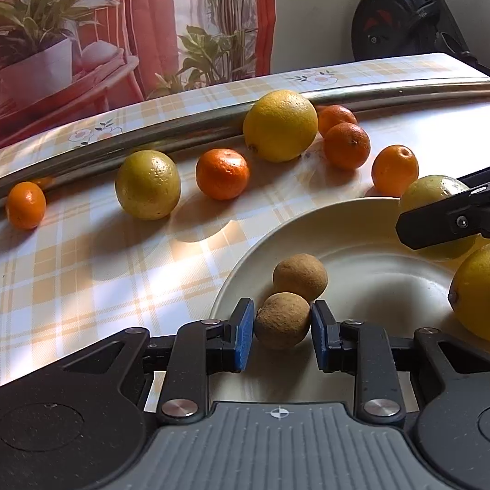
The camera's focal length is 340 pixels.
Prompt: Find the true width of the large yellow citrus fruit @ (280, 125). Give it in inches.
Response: 2.1

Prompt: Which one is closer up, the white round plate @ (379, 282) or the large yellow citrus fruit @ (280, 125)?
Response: white round plate

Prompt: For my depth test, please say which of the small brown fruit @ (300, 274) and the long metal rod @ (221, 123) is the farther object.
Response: long metal rod

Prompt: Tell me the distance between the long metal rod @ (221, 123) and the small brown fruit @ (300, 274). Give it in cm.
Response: 17.2

